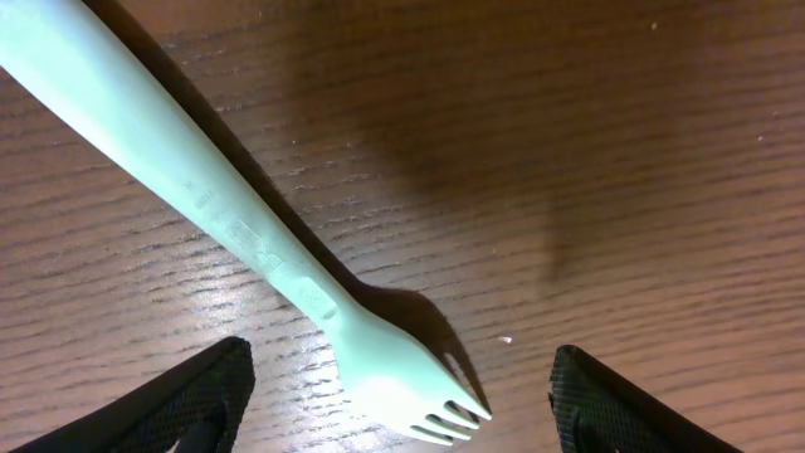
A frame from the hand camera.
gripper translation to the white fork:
left by 0.07 m; up by 0.07 m; forward by 0.02 m
